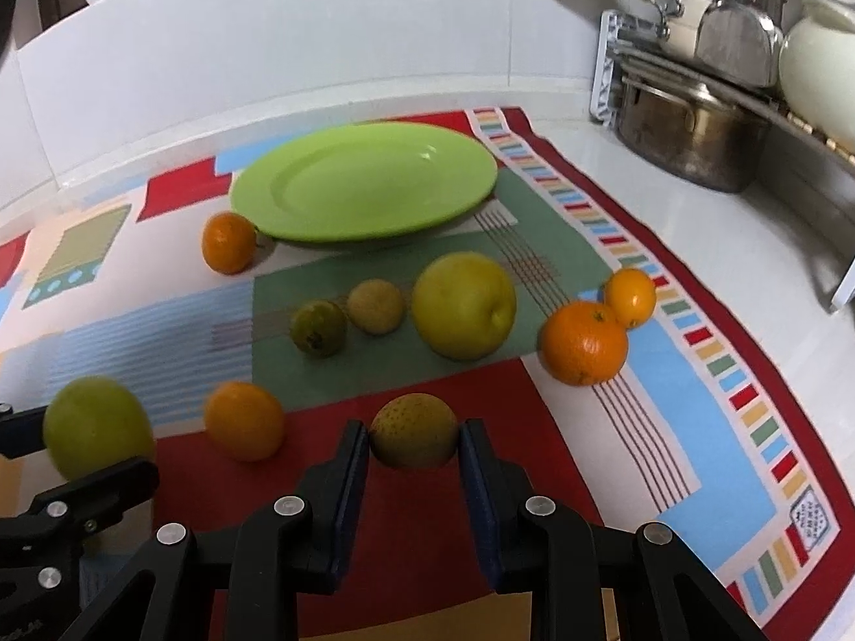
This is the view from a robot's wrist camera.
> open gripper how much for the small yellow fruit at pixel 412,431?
2.6 centimeters
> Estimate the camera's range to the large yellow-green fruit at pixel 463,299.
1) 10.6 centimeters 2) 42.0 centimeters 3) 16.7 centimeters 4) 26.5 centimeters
3
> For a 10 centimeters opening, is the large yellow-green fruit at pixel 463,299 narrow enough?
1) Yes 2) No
1
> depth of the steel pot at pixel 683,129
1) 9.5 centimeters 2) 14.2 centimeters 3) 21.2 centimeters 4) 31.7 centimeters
4
